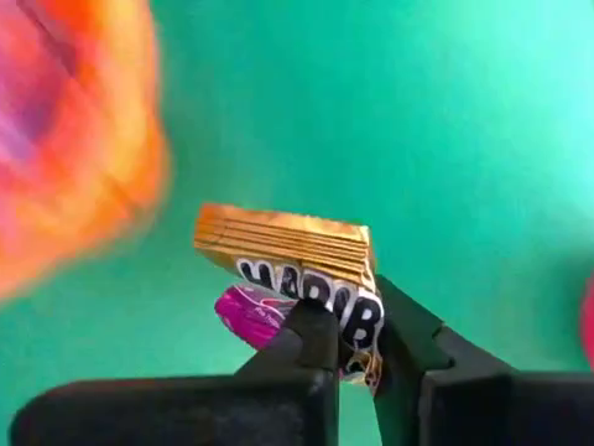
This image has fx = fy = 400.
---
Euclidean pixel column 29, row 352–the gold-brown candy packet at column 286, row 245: 8.2 in
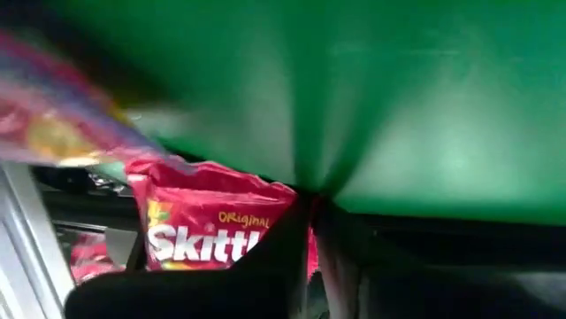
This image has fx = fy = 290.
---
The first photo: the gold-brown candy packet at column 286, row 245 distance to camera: 3.7 in
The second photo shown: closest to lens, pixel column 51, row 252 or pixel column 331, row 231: pixel column 331, row 231
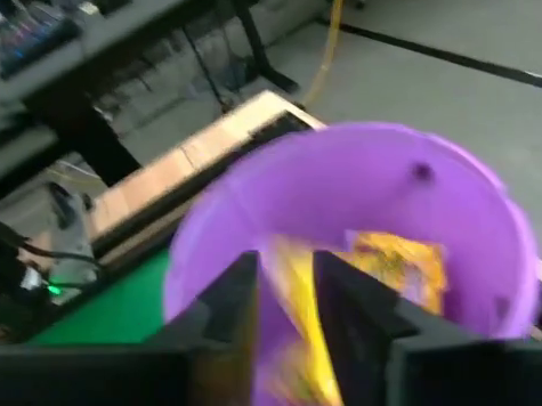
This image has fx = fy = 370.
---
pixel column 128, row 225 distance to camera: 18.0 in
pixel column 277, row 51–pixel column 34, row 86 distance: 94.1 in
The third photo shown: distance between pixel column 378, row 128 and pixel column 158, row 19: 23.6 in
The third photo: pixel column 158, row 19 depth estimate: 26.6 in
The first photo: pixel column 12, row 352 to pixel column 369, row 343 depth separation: 5.6 in
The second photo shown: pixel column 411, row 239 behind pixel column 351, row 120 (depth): 2.1 in
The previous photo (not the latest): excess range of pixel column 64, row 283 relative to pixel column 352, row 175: 1.1 in
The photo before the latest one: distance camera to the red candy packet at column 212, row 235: 4.1 in
